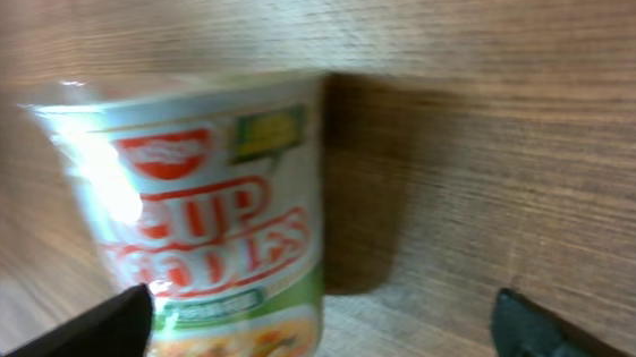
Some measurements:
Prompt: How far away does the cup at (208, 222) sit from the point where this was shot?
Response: roughly 4.0 in

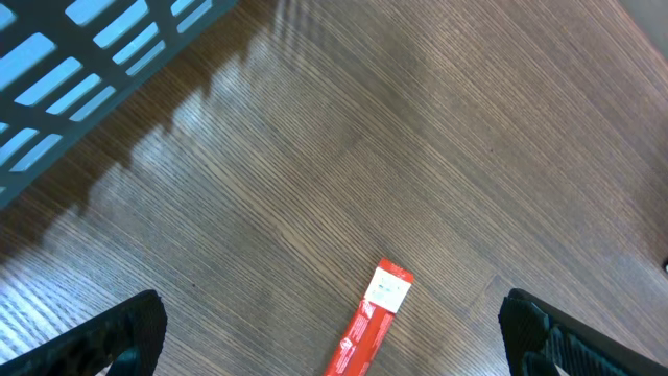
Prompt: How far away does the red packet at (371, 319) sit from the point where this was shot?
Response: roughly 9.8 in

